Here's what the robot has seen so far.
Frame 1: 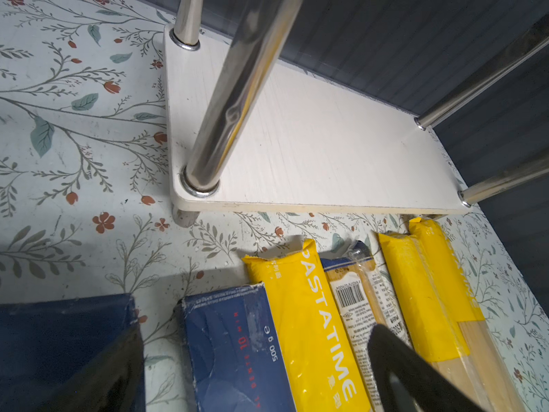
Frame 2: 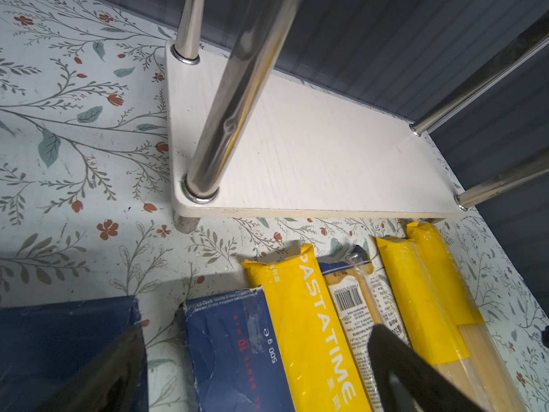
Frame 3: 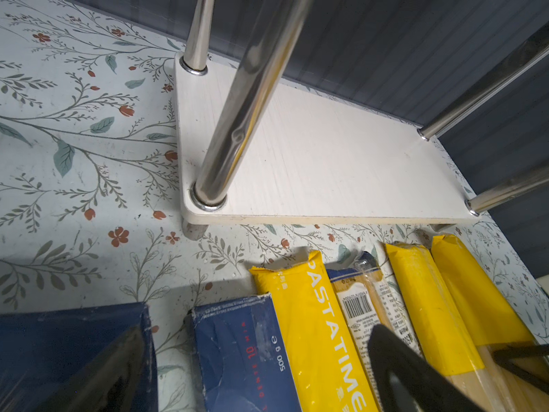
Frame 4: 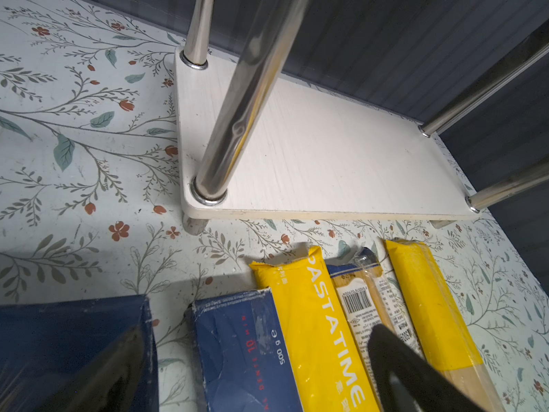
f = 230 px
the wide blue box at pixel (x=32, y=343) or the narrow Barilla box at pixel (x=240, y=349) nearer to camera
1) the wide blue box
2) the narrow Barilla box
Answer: 1
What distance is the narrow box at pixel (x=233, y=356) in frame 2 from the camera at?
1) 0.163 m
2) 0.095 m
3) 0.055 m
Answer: 1
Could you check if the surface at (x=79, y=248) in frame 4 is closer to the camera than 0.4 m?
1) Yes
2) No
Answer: 1
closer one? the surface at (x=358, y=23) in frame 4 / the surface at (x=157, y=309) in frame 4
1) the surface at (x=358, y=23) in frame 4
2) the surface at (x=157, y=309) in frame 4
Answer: 2
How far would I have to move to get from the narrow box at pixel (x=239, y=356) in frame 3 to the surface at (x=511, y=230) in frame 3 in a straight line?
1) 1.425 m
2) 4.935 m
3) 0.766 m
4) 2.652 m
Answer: 3
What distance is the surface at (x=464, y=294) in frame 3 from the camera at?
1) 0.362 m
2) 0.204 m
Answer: 1
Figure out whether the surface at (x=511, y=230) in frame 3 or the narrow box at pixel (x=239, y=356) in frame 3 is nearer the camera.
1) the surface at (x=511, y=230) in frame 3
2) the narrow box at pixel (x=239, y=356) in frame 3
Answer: 2
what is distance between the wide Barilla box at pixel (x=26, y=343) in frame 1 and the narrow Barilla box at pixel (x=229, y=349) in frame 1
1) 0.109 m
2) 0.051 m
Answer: 1
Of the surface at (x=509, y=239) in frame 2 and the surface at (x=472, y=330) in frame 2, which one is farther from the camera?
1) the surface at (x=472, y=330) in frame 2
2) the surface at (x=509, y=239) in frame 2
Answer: 2
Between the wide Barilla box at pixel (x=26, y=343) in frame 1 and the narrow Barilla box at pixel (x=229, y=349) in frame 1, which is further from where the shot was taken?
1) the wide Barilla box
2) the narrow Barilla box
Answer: 2
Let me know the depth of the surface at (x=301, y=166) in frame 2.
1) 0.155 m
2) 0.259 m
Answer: 2
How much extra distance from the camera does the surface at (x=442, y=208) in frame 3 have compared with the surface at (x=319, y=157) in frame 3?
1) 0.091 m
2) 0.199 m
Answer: 1
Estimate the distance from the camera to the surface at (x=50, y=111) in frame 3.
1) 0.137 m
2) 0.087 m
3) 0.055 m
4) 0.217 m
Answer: 4
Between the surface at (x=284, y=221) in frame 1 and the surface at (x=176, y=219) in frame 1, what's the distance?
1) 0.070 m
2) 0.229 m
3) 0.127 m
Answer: 3
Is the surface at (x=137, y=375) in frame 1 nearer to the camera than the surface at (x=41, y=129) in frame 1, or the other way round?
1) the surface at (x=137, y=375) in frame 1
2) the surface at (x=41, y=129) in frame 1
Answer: 1
